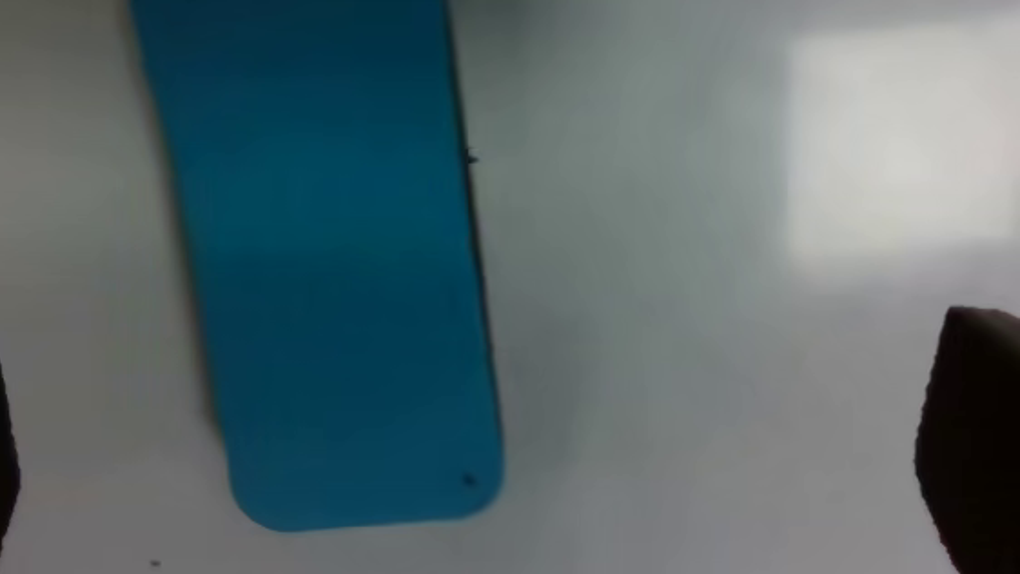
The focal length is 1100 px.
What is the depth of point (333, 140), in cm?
19.1
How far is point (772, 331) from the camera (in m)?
0.217
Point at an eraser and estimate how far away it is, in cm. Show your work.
Location: (322, 213)
Opposite edges: (180, 241), (471, 194)
Span in pixels = √((471 - 180)² + (241 - 194)²) = 295 px
True span ≈ 5.2 cm
Distance from the camera = focal length · true span / span in pixels = 1100 · 5.2 / 295 = 19.4 cm
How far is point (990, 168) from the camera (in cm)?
21.0
